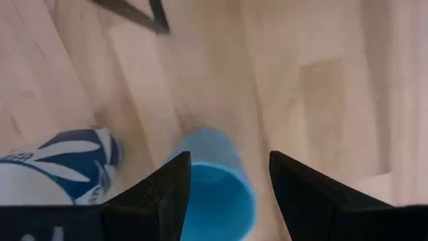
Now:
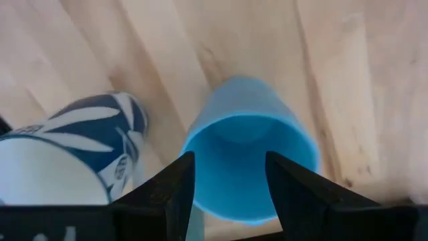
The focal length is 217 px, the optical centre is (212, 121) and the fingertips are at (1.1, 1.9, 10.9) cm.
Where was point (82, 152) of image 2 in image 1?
[64, 181]
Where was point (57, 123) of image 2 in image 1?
[45, 153]
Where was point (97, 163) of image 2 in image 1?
[75, 191]
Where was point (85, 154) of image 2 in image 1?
[66, 183]
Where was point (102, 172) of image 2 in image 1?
[78, 200]
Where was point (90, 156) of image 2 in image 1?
[70, 184]
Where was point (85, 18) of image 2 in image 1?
[84, 65]
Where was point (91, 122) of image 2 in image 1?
[75, 154]
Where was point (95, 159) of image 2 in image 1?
[74, 188]
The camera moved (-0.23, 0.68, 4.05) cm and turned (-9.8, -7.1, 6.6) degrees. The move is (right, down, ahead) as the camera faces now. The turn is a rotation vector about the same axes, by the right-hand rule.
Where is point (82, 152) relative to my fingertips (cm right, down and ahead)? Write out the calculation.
In image 1: (64, 181)
Lens distortion: small
With the camera's turn undone = (64, 181) rotated by (9.8, 7.1, -6.6) degrees = (110, 153)
Disparity in x = 110 - 82 = 28 px
Pixels from centre = 110 - 212 = -102 px
Depth = (focal length · move right - pixels from centre · move ahead) / disparity = (217 · (-0.23) - (-102) · 4.05) / 28 = (-49.91 - (-413.1)) / 28 = 363.19 / 28 = 13.0 cm
Right of the camera = (x - centre x) · depth / focal length = (82 - 212) · 13.0 / 217 = -7.8 cm
Down from the camera = (y - centre y) · depth / focal length = (152 - 121) · 13.0 / 217 = 1.9 cm
From the fingertips = (right, down, depth) - fingertips = (-7.8, 1.9, 13.0) - (1.1, 1.9, 10.9) = (-8.9, 0.0, 2.1) cm
Is that point where the fingertips would close? no
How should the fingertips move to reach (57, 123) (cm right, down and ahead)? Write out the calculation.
In image 1: (45, 153)
Lens distortion: small
With the camera's turn undone = (45, 153) rotated by (9.8, 7.1, -6.6) degrees = (89, 130)
Disparity in x = 89 - 57 = 32 px
Pixels from centre = 89 - 212 = -123 px
Depth = (focal length · move right - pixels from centre · move ahead) / disparity = (217 · (-0.23) - (-123) · 4.05) / 32 = (-49.91 - (-498.15)) / 32 = 448.24 / 32 = 14.0 cm
Right of the camera = (x - centre x) · depth / focal length = (57 - 212) · 14.0 / 217 = -10.0 cm
Down from the camera = (y - centre y) · depth / focal length = (123 - 121) · 14.0 / 217 = 0.1 cm
From the fingertips = (right, down, depth) - fingertips = (-10.0, 0.1, 14.0) - (1.1, 1.9, 10.9) = (-11.1, -1.8, 3.1) cm
Is that point where the fingertips would close? no
